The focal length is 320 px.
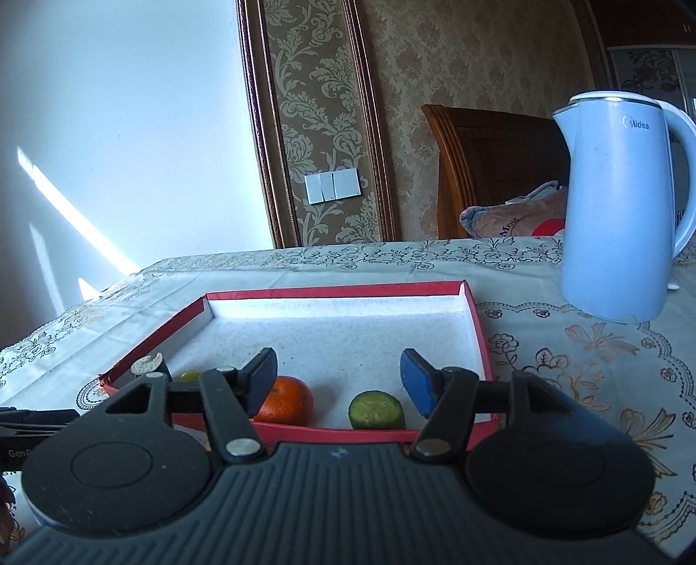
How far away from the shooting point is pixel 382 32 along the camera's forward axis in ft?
3.082

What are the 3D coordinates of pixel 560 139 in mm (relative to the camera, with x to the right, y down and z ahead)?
(1220, -752, 1359)

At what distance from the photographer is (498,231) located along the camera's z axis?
0.915m

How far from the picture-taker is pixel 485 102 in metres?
1.195

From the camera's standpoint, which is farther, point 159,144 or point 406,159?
point 406,159

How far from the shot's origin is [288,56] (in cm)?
81.1

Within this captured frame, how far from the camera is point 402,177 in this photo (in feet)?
3.660

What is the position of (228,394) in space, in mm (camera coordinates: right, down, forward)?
(-28, 30, 76)

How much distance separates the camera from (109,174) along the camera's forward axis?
30.15 inches

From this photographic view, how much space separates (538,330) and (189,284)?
55.2cm

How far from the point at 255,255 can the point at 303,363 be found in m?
0.433

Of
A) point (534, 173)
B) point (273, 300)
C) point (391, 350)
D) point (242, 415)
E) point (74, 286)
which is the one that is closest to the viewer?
point (242, 415)

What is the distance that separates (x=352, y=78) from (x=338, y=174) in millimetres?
332

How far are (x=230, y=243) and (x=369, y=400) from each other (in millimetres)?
850

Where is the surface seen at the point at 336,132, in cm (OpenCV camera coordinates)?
(-0.7, -44.5, 93.6)

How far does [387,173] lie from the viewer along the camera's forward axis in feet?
3.405

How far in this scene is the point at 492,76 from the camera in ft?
3.864

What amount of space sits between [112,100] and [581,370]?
119.3 centimetres

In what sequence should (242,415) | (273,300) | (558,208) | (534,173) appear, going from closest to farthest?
(242,415) → (273,300) → (558,208) → (534,173)

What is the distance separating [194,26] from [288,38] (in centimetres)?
31.1

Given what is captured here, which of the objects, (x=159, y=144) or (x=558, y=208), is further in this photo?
(x=558, y=208)

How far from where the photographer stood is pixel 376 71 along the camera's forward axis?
970mm

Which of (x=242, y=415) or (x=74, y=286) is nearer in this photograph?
(x=242, y=415)
